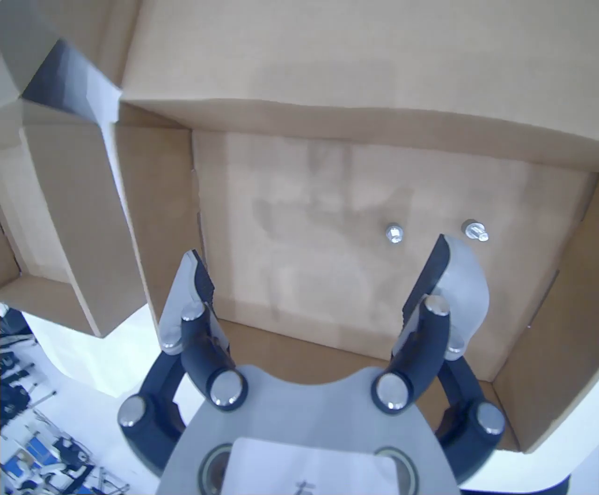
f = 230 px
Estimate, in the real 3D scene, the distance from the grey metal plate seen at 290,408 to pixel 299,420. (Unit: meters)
About 0.003 m

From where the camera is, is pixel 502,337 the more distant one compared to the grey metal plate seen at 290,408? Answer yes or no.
Yes

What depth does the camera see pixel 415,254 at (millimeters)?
About 182 mm

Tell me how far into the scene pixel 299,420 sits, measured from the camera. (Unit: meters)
About 0.052 m

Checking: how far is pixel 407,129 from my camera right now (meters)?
About 0.123 m

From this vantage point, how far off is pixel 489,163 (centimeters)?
About 15.2 cm

